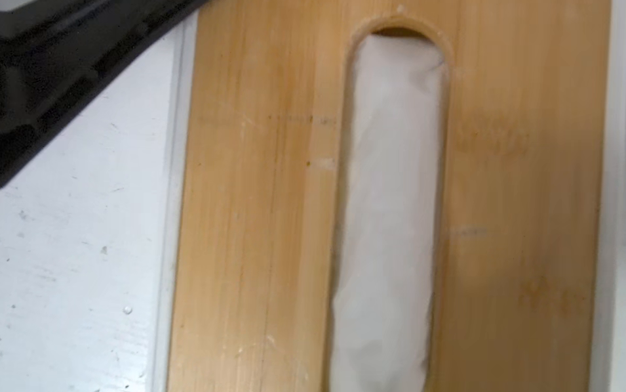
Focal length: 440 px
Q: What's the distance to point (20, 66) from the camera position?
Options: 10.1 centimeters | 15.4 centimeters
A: 10.1 centimeters
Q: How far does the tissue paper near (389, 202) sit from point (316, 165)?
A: 2.2 centimeters
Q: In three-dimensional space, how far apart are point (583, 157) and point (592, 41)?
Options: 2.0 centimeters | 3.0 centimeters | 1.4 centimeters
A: 3.0 centimeters
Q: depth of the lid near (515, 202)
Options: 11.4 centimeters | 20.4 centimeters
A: 11.4 centimeters
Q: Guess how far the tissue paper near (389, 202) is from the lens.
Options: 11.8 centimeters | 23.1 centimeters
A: 11.8 centimeters
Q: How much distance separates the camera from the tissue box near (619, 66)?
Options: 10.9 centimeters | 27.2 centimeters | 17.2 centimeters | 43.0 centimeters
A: 10.9 centimeters
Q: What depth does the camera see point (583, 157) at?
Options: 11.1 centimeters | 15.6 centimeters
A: 11.1 centimeters
